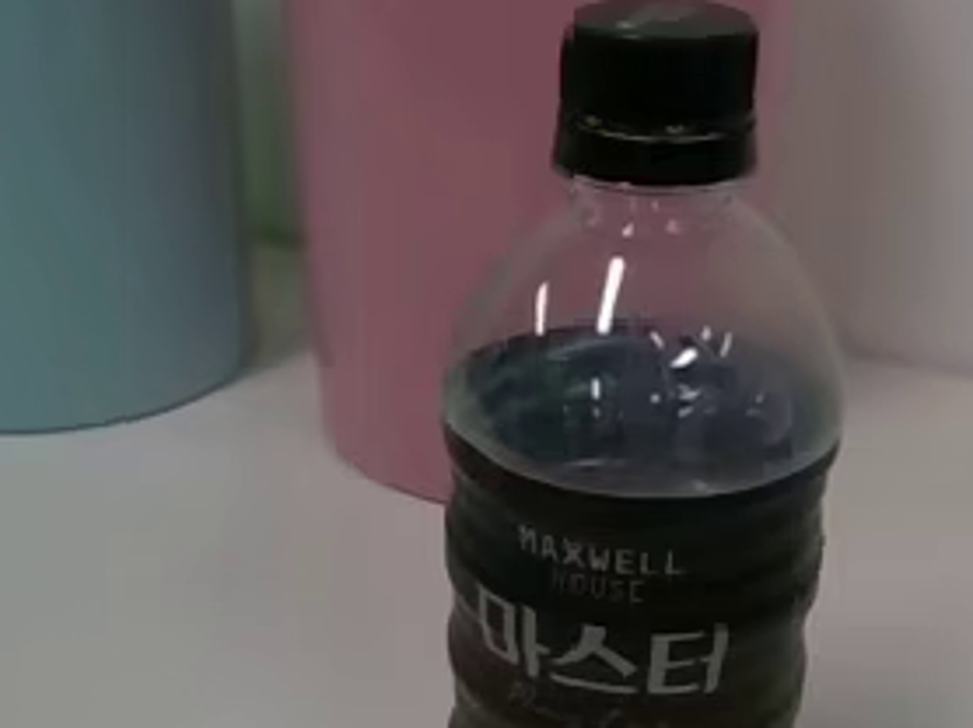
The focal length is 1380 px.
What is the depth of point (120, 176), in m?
0.456
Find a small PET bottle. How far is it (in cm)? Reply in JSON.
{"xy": [642, 568], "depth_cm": 21.8}
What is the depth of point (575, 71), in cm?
20.4
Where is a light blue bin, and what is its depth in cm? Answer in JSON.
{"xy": [19, 57], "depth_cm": 42.1}
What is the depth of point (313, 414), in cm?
50.3
